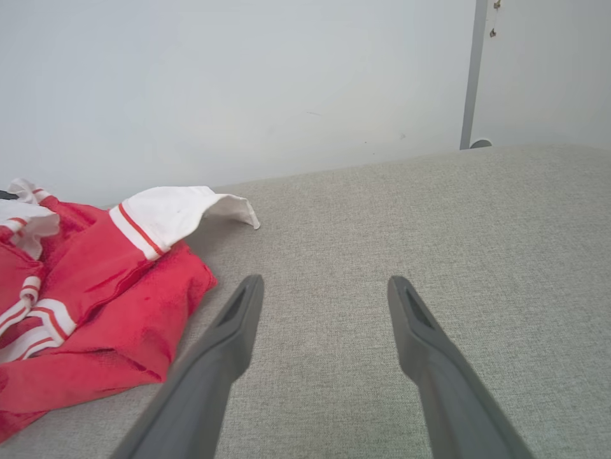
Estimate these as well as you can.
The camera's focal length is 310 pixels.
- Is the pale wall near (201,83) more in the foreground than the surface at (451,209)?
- no
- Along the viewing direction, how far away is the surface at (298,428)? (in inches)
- approximately 7 in
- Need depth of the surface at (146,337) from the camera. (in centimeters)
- approximately 21 cm
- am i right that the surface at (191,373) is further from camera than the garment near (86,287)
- no
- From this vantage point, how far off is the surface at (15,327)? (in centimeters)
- approximately 23 cm
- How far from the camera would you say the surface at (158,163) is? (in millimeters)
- approximately 576 mm
